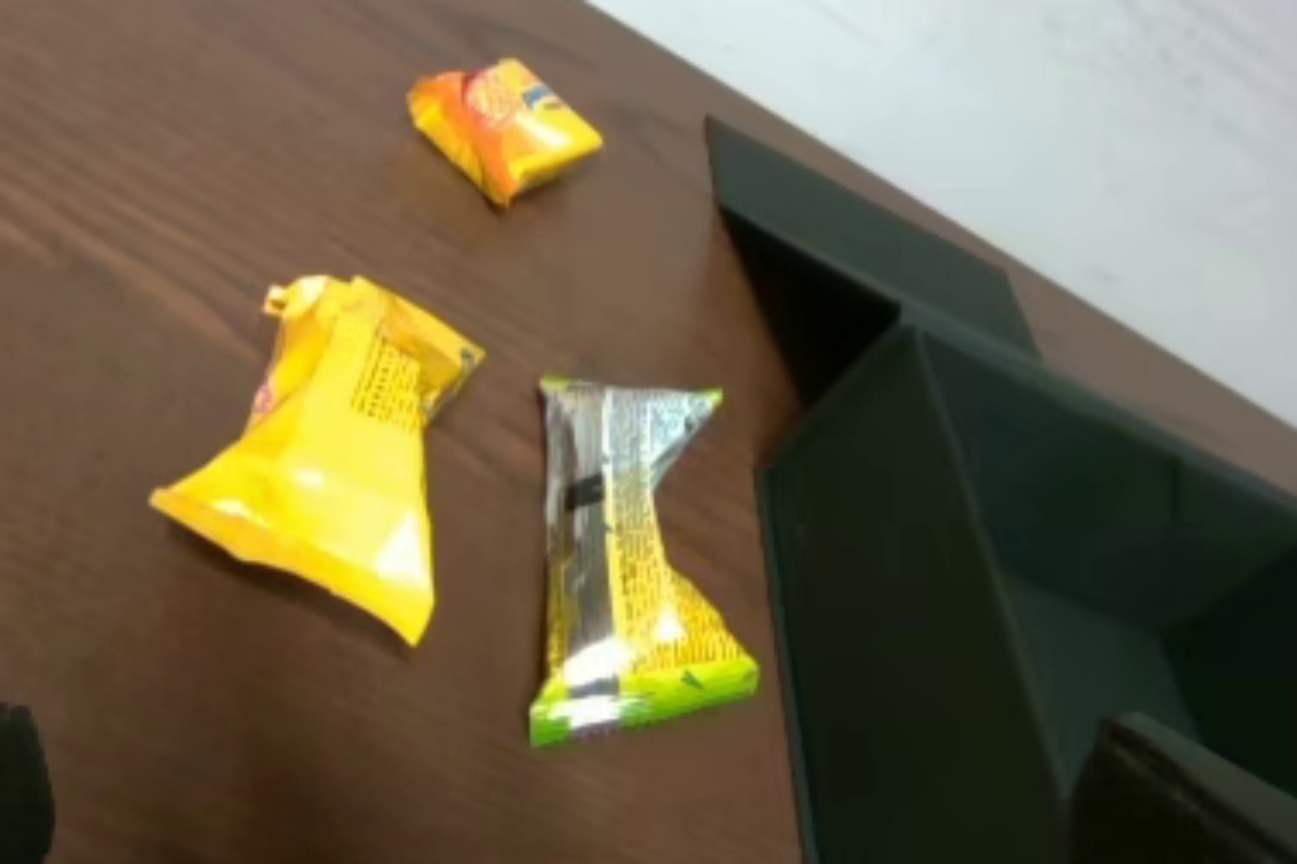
Check whether the width of the yellow packet near (493, 118) is under 0.02 m.
a) No
b) Yes
a) No
